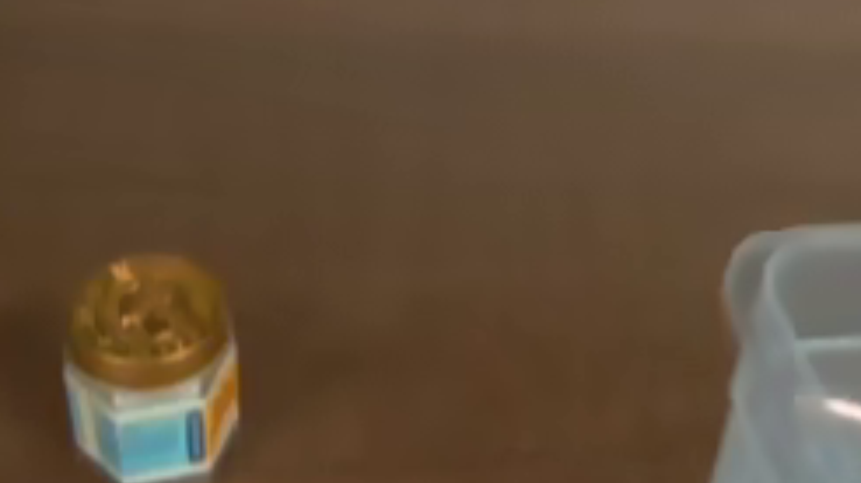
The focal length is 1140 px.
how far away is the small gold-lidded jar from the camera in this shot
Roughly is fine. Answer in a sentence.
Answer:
Its depth is about 272 mm.
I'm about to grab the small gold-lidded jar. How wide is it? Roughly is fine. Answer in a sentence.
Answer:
I'd say 42 mm.
